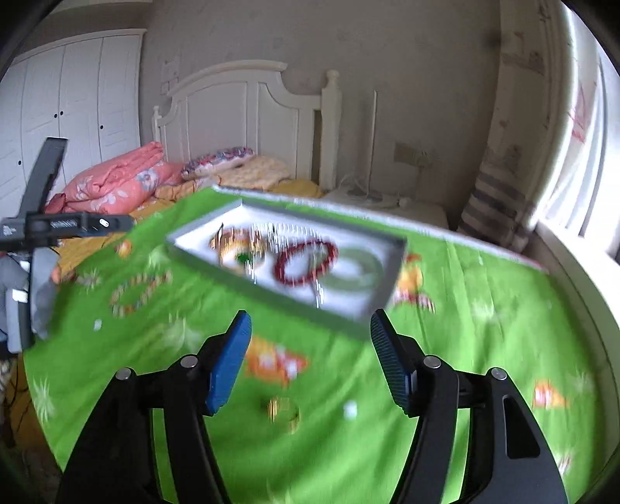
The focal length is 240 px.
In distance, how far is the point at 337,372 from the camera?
176 mm

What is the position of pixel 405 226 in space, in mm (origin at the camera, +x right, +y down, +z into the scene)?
(170, -55, 410)

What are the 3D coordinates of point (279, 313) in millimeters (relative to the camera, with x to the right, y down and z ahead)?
(-32, 56, 229)

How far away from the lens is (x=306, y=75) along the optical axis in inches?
35.50

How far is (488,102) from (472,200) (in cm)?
48.5

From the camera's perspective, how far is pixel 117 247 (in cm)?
31.5

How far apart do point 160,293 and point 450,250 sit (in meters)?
0.426

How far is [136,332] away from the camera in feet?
0.613

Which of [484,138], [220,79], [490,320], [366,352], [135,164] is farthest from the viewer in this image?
[220,79]

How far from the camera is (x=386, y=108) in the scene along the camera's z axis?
0.851 metres

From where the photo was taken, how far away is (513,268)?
0.307 meters

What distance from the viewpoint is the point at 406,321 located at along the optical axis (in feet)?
0.730

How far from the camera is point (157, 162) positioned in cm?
103.3

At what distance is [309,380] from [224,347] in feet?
0.382

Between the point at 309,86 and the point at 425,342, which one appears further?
the point at 309,86

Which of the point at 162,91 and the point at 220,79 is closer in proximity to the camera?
the point at 220,79

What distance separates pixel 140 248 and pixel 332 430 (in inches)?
14.56
